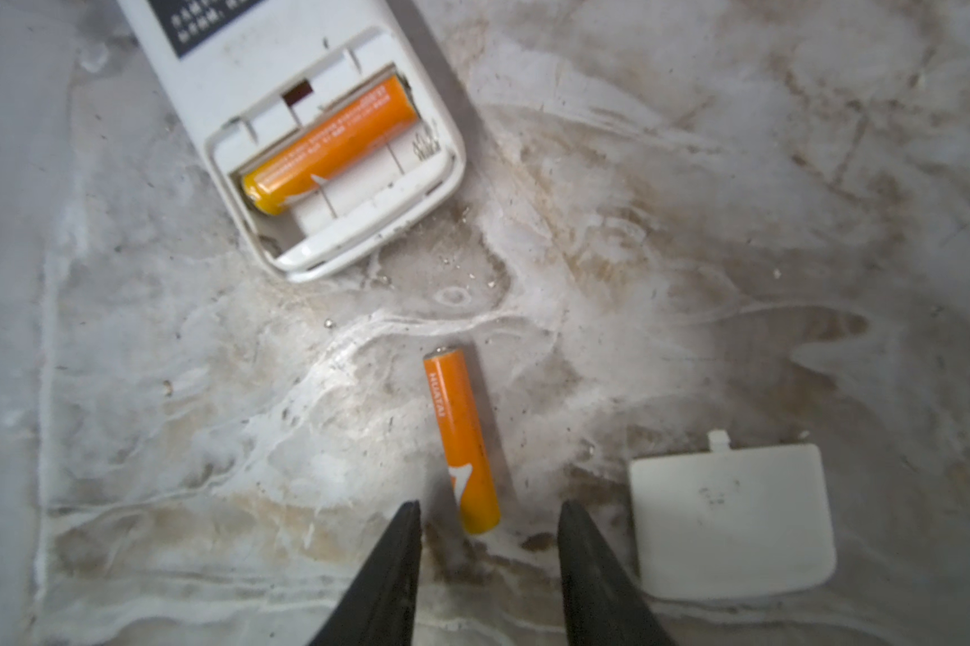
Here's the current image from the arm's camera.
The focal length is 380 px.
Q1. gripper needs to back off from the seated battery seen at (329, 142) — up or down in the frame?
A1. down

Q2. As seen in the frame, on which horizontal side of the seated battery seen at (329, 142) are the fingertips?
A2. right

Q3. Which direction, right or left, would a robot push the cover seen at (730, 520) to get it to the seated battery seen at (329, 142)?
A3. left

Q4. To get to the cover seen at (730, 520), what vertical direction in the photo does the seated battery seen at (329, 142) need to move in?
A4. down

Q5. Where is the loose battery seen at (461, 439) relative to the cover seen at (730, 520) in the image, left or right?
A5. left

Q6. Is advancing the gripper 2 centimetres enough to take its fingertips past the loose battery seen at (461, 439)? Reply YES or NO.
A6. YES

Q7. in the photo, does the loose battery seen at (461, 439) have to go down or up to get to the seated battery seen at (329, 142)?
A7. up

